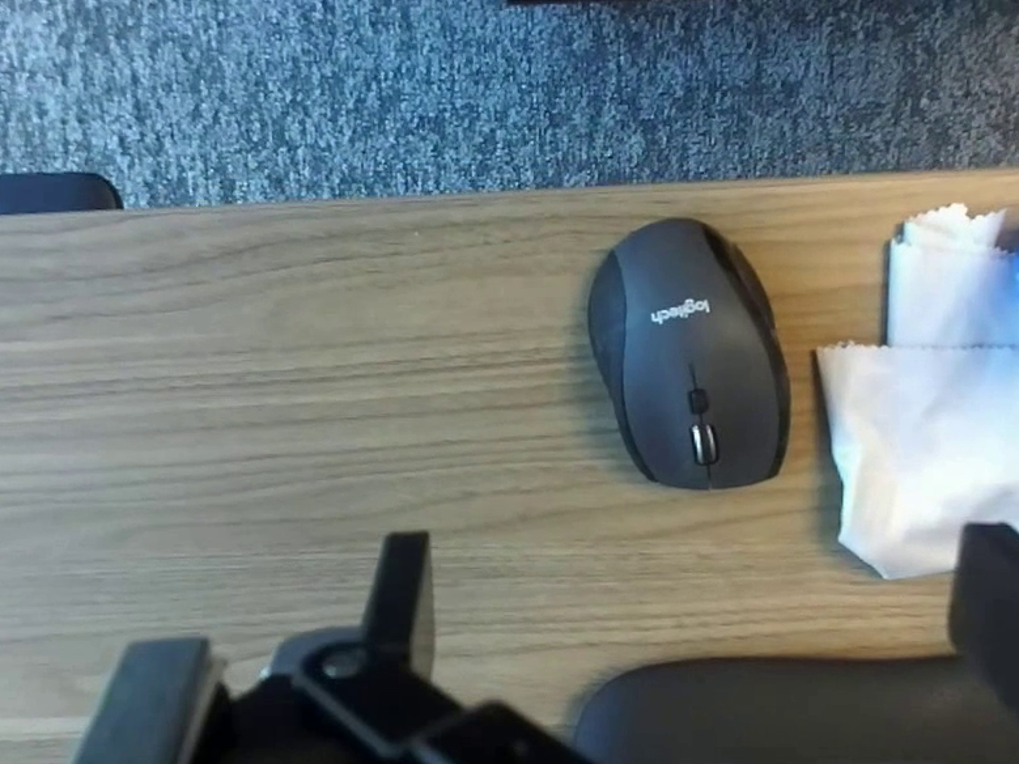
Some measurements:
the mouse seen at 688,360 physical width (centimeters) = 6.3
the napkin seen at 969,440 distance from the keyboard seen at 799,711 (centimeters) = 12.7
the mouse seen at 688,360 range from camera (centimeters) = 34.3
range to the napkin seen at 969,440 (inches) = 14.5
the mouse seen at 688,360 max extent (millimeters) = 103
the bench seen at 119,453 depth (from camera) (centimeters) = 41.1
